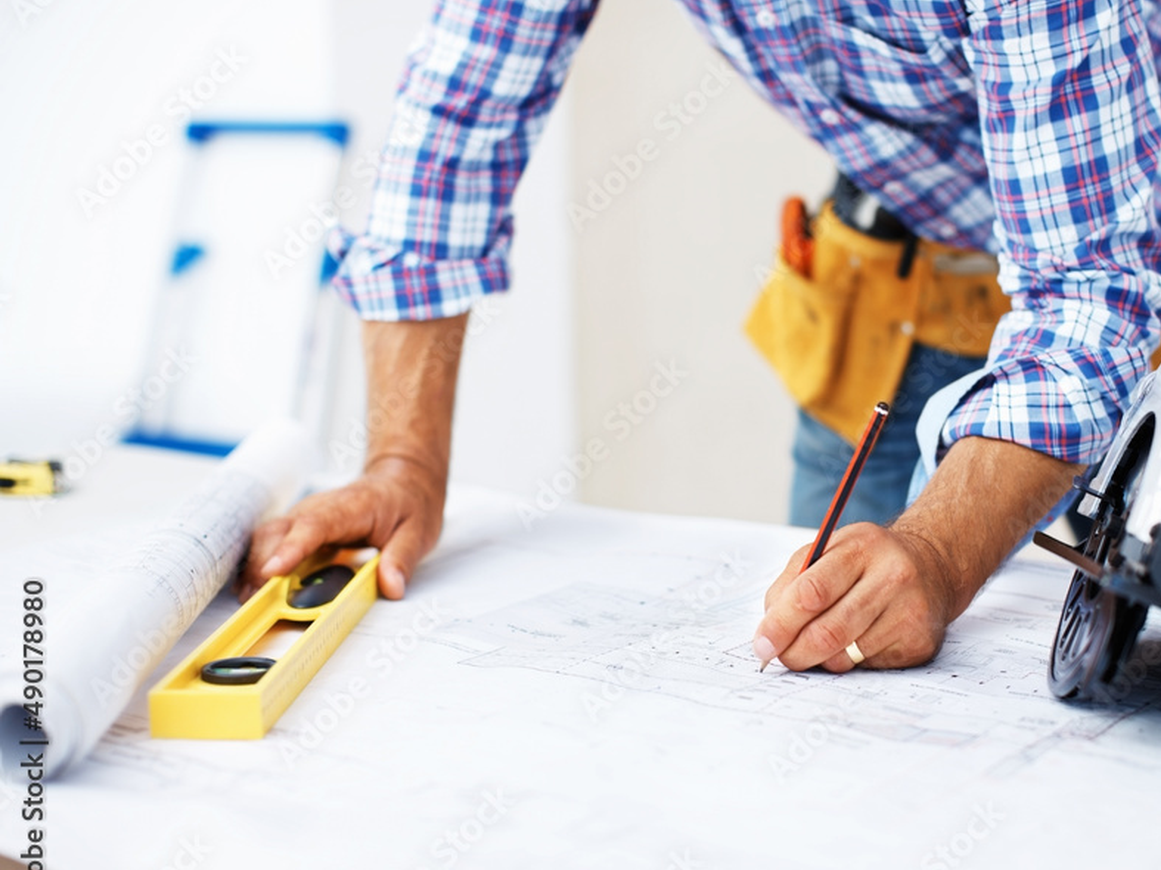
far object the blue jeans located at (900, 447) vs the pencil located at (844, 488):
the blue jeans
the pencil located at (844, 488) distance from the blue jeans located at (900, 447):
431 millimetres
